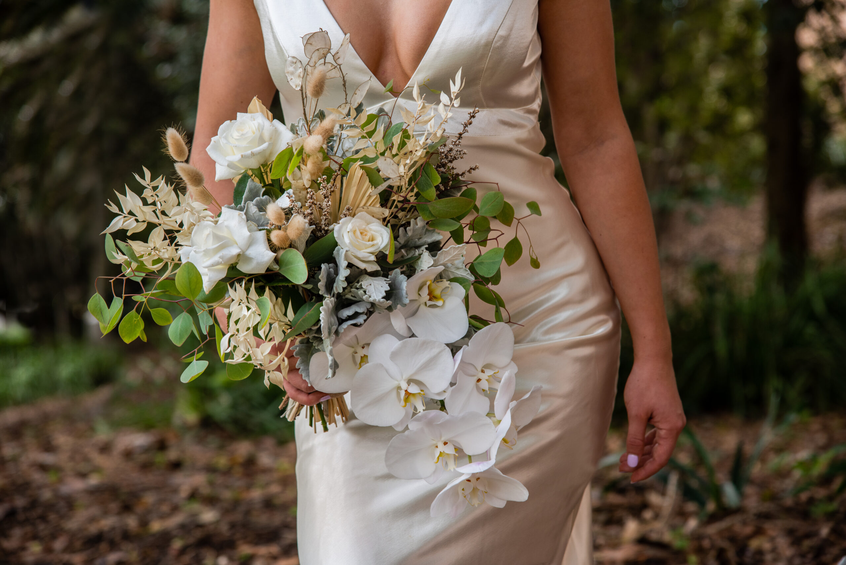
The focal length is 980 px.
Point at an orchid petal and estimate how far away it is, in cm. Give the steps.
Position in the image: (375, 396)
Edge pixels: (365, 365), (387, 424)
Apparent size = √((387 − 365)² + (424 − 365)²) = 63 px
Physical size ≈ 6.1 cm
Distance from the camera = focal length × physical size / apparent size = 980 × 6.1 / 63 = 94.9 cm
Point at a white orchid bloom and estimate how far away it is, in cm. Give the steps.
Position in the image: (437, 443)
Edge pixels: (385, 464), (492, 423)
Apparent size = √((492 − 385)² + (464 − 423)²) = 115 px
Physical size ≈ 11.0 cm
Distance from the camera = focal length × physical size / apparent size = 980 × 11.0 / 115 = 93.7 cm
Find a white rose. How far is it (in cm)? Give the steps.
Position in the image: (227, 247)
Edge pixels: (179, 255), (266, 241)
Apparent size = √((266 − 179)² + (255 − 241)²) = 88 px
Physical size ≈ 8.0 cm
Distance from the camera = focal length × physical size / apparent size = 980 × 8.0 / 88 = 89.1 cm
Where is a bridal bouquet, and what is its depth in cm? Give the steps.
Position in the image: (342, 275)
Edge pixels: (166, 133), (528, 420)
Apparent size = √((528 − 166)² + (420 − 133)²) = 462 px
Physical size ≈ 44.9 cm
Distance from the camera = focal length × physical size / apparent size = 980 × 44.9 / 462 = 95.2 cm
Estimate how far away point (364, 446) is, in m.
1.12
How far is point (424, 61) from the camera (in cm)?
114.8
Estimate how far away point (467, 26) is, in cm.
115.2
